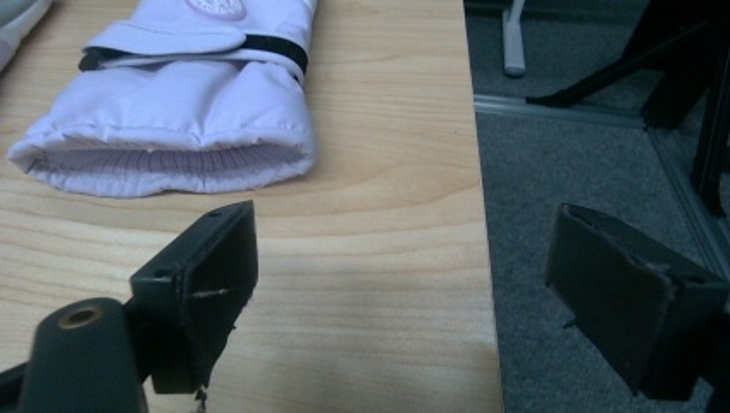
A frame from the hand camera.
(1) the depth at the black strap @ (278, 47)?
Options: 6.8 in | 2.1 in | 12.2 in | 3.8 in
Solution: 6.8 in
(2) What's the camera's distance to the grey carpet floor @ (586, 172)?
Options: 123.1 in | 69.8 in | 217.1 in | 39.6 in
Solution: 39.6 in
(3) What's the distance from my viewpoint to the surface at (575, 362)?
Options: 27.4 in | 14.2 in
Solution: 27.4 in
(4) Identify whichever of the surface at (419, 245) and the surface at (488, 162) lies farther from the camera.
Options: the surface at (419, 245) | the surface at (488, 162)
Solution: the surface at (488, 162)
(5) In terms of distance to the camera, which is greater: the surface at (603, 276) or the surface at (283, 167)?
Options: the surface at (603, 276) | the surface at (283, 167)
Solution: the surface at (283, 167)
(6) How far off is the surface at (162, 319) from whoever took this picture?
Options: 2.4 in | 1.6 in
Solution: 2.4 in
(7) Quick check: how far is the surface at (488, 162) from the grey carpet floor @ (586, 172)?
Options: 5.8 in | 10.3 in | 3.3 in
Solution: 10.3 in
(8) So how far away from us is the surface at (606, 169) in this picture?
Options: 65.1 in | 40.0 in
Solution: 40.0 in
